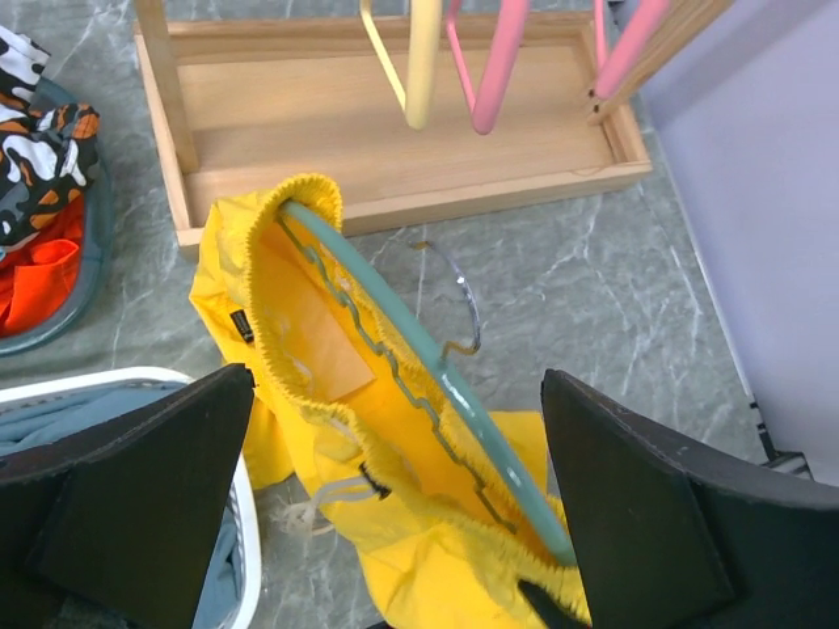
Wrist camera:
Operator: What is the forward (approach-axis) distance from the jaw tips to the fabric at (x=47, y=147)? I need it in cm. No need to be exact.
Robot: 27
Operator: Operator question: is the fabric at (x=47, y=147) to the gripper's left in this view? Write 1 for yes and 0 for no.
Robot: 1
